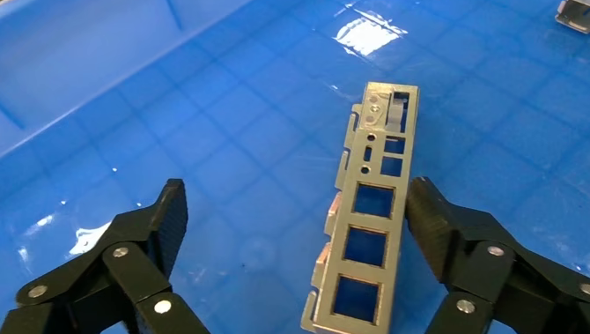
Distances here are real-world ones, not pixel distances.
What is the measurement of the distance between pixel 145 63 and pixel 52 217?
117 millimetres

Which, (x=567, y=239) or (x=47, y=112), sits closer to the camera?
(x=567, y=239)

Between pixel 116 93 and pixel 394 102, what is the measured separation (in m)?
0.176

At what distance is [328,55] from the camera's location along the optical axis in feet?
0.804

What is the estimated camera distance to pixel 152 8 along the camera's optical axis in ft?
0.777

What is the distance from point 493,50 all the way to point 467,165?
0.274ft

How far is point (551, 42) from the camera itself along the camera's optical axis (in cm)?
23.0

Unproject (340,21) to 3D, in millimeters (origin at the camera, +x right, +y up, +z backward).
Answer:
(30, 97, -261)

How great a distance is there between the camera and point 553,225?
17.2 cm

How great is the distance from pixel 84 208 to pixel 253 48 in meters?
0.144

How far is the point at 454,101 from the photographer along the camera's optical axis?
0.215 m

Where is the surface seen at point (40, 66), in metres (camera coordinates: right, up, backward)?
(-0.147, 0.058, -0.214)

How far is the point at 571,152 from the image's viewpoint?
7.51 inches

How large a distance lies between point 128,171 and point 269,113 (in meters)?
0.088

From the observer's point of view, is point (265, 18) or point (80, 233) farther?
point (265, 18)

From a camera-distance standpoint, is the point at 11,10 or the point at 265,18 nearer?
the point at 11,10

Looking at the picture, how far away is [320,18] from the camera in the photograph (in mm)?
264

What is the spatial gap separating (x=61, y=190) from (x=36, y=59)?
0.250 ft

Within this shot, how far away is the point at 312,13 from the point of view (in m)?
0.268

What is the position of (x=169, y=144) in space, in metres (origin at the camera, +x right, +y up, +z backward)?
(-0.073, 0.013, -0.220)

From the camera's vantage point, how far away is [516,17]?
24.5 cm
